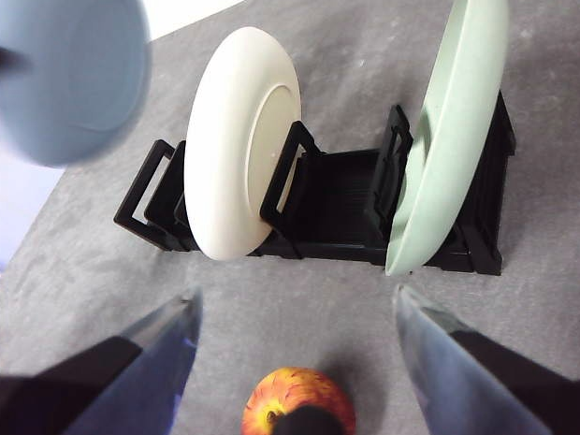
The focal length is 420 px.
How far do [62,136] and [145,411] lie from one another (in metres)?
0.25

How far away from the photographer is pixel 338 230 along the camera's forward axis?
0.40 m

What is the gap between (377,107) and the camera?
460 mm

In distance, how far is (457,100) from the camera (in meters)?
0.19

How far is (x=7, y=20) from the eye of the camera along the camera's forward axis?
239 millimetres

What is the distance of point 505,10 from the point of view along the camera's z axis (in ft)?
0.66

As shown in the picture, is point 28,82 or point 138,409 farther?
point 28,82

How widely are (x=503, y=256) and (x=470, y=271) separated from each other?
0.084ft

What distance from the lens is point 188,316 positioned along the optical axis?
0.374 ft

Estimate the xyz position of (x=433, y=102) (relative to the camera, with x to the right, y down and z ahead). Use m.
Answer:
(0.120, -0.097, 0.352)

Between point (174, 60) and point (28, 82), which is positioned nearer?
point (28, 82)

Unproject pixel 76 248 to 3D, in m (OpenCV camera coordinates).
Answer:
(-0.339, 0.049, 0.681)

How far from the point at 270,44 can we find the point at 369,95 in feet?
0.57

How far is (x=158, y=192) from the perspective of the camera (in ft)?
1.57

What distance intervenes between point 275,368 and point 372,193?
6.84 inches

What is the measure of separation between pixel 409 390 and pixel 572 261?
0.463ft

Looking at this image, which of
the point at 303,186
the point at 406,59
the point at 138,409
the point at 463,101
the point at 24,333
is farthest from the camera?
the point at 24,333

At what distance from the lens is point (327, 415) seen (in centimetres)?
26.9

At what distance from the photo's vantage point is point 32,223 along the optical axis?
2.778ft

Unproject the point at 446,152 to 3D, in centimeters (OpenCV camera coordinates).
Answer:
(7.2, -3.0, 19.2)

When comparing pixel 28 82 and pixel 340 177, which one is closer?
pixel 28 82

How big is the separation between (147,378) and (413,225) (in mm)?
151

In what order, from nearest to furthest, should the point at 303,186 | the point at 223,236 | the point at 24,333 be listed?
1. the point at 223,236
2. the point at 303,186
3. the point at 24,333
